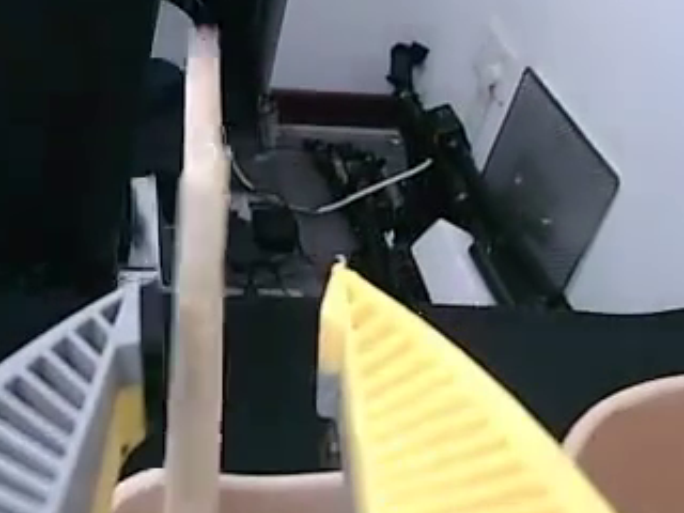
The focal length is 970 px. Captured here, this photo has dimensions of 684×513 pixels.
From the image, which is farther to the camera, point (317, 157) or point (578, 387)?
point (317, 157)

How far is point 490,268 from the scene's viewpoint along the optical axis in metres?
1.398

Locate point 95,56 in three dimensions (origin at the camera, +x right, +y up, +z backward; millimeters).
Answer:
(-100, 81, -382)

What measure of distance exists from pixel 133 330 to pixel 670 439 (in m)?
0.118

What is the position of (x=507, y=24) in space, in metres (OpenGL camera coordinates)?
(0.249, 0.349, -1.475)

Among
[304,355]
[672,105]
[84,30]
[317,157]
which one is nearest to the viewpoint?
[84,30]

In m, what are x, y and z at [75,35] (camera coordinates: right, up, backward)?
(-0.105, 0.087, -0.370)

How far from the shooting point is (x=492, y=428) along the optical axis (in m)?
0.102

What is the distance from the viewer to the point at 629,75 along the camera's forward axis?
1.221 metres

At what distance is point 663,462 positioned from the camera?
0.637 feet

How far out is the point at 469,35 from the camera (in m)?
1.586

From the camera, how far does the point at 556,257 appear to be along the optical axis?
1.374 m

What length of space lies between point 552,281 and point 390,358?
1.296 m

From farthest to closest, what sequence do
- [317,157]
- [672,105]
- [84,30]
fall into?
[317,157]
[672,105]
[84,30]

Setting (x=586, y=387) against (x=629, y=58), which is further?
(x=629, y=58)

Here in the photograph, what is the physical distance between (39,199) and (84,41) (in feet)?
0.314

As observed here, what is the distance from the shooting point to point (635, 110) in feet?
3.991

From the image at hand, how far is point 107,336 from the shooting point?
113 mm

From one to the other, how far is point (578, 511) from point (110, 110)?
1.145 ft

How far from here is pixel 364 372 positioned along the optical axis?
0.112 metres

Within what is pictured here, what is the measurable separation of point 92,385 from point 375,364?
0.032m

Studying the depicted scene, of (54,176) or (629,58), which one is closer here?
(54,176)
